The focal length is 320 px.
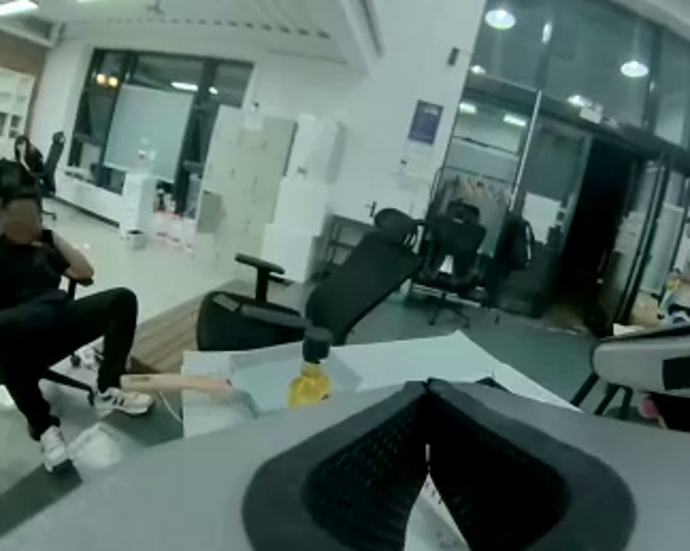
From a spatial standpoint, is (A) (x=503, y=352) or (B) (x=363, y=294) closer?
(B) (x=363, y=294)

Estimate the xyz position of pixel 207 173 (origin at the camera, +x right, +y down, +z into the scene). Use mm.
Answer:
(-1502, -1047, 3326)

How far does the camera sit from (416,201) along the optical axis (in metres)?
3.305

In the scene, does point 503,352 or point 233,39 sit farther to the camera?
point 233,39

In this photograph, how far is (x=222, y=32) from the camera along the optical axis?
10.888ft

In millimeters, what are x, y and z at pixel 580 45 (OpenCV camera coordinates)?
(2868, -2885, 2702)

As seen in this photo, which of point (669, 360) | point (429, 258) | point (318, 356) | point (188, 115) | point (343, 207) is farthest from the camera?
point (188, 115)

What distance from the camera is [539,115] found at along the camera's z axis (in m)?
3.003

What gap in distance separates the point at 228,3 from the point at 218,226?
7.813ft

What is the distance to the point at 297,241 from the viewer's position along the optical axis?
3188 mm

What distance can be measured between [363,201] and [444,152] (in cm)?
103.2

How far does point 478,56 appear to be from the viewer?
301.3 cm

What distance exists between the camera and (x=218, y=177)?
3307mm

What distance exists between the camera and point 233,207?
10.934 ft

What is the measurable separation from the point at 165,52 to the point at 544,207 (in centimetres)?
555.5

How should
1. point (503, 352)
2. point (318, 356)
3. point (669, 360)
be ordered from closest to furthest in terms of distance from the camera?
point (669, 360), point (318, 356), point (503, 352)

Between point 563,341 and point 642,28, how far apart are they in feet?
14.629

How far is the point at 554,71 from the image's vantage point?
2866 millimetres

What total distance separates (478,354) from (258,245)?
286.7 cm

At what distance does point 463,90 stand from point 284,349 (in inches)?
136.85

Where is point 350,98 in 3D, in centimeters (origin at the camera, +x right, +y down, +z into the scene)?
(-0.2, -192.2, 321.7)

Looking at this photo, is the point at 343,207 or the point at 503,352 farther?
the point at 343,207

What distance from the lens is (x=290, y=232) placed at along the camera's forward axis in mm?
3180
